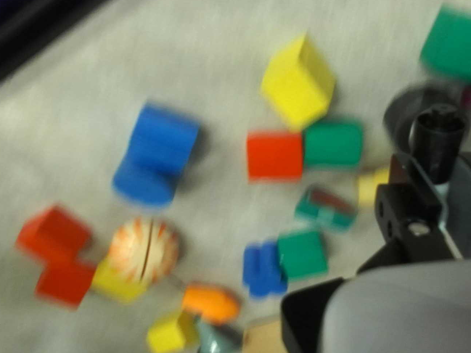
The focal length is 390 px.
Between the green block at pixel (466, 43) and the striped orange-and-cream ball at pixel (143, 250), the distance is twenty-seven centimetres.
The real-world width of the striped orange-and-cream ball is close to five centimetres.
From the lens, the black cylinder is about fifteen centimetres away.
